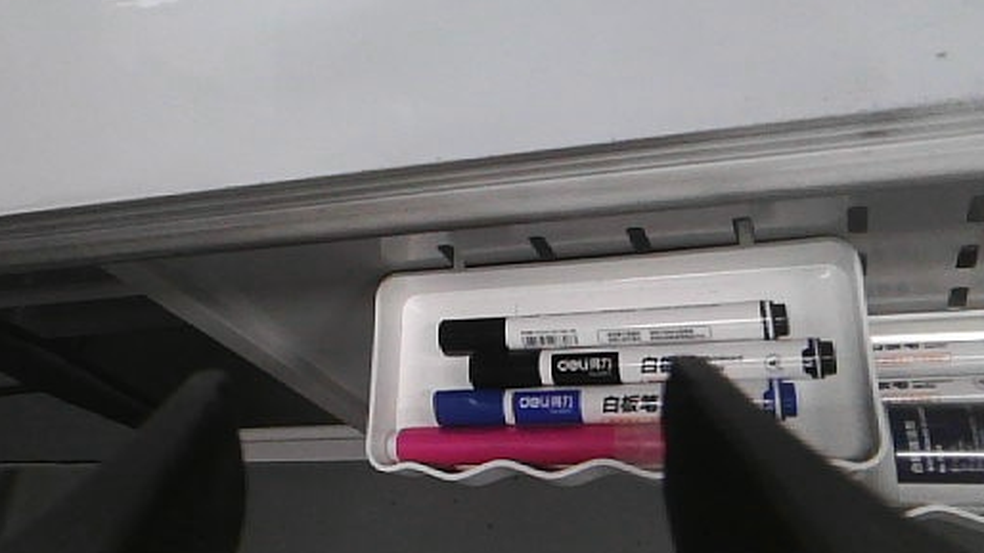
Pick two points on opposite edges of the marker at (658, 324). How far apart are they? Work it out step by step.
Real size ≈ 14.4 cm
Opposite edges: (438, 334), (787, 319)
Apparent size = √((787 − 438)² + (334 − 319)²) = 349 px
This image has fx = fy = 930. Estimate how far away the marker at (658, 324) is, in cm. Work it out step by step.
Depth = focal length × real size / apparent size = 930 × 14.4 / 349 = 38.4 cm
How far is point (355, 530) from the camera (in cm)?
113.8
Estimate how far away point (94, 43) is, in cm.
27.7
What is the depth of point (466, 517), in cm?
109.6
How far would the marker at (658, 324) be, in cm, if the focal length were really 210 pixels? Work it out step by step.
Depth = focal length × real size / apparent size = 210 × 14.4 / 349 = 8.7 cm
